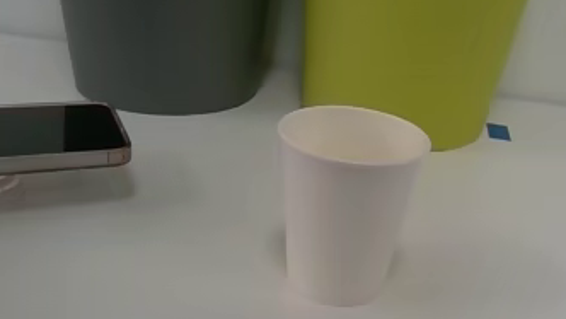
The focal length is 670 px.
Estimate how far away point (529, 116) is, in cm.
62.6
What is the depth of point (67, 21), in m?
0.531
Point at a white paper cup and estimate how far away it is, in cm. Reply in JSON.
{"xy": [352, 203], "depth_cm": 29.5}
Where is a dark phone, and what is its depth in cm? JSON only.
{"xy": [19, 135], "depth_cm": 38.0}
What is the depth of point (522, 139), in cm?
57.5
